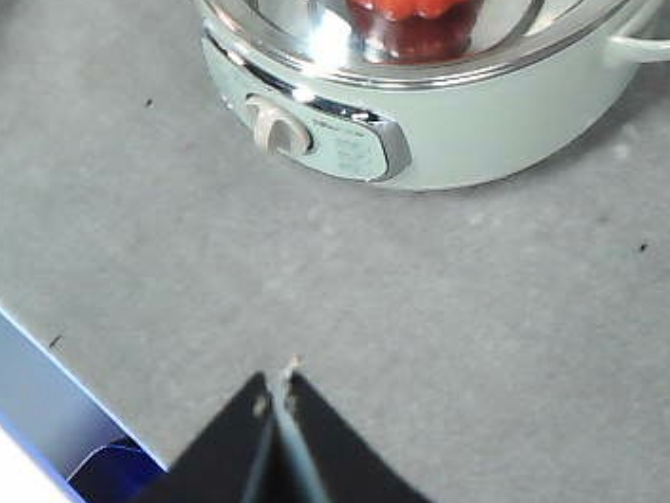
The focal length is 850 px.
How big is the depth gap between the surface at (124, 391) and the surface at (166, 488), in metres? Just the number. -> 0.384
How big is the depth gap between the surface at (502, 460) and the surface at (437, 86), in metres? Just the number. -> 0.079
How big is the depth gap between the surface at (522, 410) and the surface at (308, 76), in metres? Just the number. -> 0.074
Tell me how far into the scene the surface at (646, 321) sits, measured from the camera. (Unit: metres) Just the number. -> 0.453
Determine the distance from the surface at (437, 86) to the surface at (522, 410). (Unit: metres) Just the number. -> 0.181
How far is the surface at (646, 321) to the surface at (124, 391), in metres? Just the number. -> 0.281
